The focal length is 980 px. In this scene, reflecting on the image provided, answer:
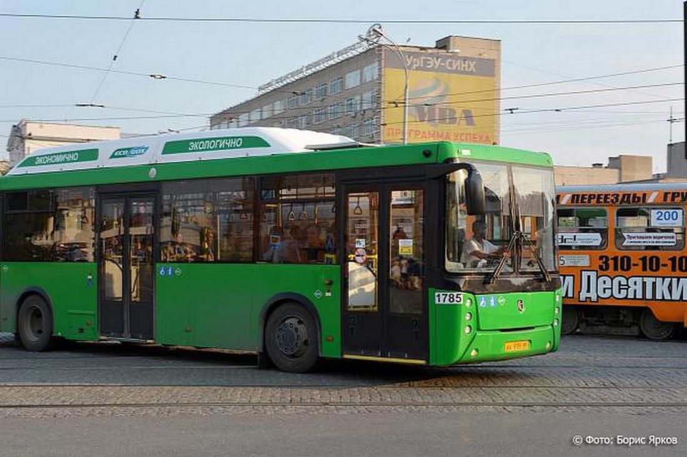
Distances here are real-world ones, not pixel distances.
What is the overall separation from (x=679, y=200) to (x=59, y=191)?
11.3 m

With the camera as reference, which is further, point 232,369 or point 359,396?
point 232,369

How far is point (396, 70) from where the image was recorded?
76.1 m

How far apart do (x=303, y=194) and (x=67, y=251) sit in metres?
5.25

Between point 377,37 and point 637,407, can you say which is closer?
point 637,407

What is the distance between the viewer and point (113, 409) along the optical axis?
1039cm

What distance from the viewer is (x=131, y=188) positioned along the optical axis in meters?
15.3

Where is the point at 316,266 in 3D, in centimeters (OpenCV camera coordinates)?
(-35, 49, 1273)

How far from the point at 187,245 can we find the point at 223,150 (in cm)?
152

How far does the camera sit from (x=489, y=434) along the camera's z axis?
29.0 feet

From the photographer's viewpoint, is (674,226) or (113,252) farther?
(674,226)

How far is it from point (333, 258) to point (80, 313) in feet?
18.0

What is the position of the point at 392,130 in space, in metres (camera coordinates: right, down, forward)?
(3.62, -7.21, 72.38)

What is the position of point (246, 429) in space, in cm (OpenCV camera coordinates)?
(-91, 187, 916)

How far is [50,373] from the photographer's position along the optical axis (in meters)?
13.5

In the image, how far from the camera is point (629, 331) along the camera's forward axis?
19453mm

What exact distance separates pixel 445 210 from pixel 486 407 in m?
2.41

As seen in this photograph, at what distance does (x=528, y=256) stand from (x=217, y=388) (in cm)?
415

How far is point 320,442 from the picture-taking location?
27.9 ft

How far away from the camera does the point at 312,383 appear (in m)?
12.2

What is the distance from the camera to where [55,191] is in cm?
1655

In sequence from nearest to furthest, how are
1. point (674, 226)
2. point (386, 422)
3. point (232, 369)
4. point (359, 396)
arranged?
point (386, 422)
point (359, 396)
point (232, 369)
point (674, 226)

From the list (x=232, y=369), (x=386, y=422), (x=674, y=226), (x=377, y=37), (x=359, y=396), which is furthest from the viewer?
(x=377, y=37)
